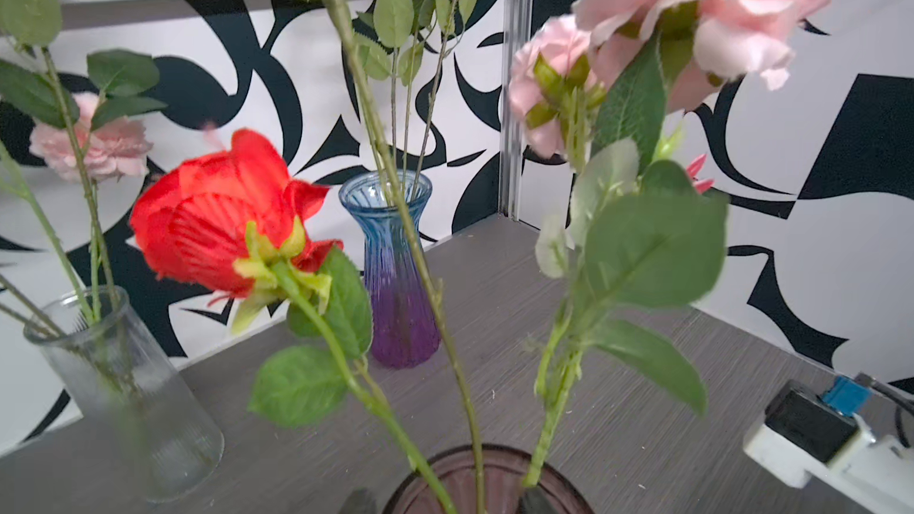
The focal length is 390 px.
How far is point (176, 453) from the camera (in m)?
0.387
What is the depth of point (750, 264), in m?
0.571
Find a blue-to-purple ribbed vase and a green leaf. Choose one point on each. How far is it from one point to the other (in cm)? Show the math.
Blue-to-purple ribbed vase: at (406, 337), depth ≈ 49.5 cm
Green leaf: at (301, 385), depth ≈ 17.5 cm
Gap across the image ≈ 2.4 cm
Depth gap = 49.5 − 17.5 = 32.0 cm
Distance = √(gap across the image² + depth gap²) = √(2.4² + 32.0²) = 32.1 cm
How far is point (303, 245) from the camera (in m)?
0.180
